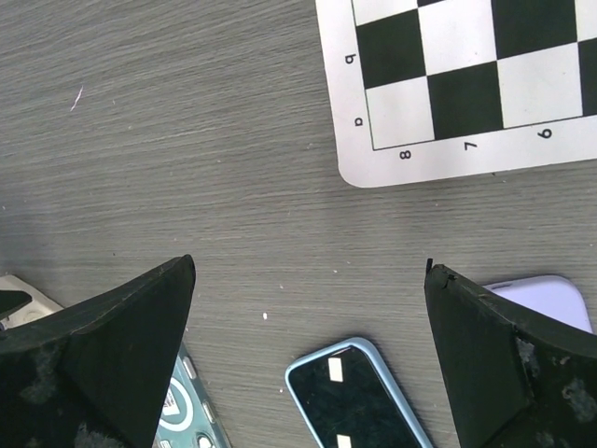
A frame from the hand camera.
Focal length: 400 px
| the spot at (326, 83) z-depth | 25 centimeters |
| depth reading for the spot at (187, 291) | 15 centimeters |
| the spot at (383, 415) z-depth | 27 centimeters |
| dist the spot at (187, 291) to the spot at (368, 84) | 17 centimeters |
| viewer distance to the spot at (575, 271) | 22 centimeters |
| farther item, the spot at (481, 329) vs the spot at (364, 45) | The spot at (364, 45) |
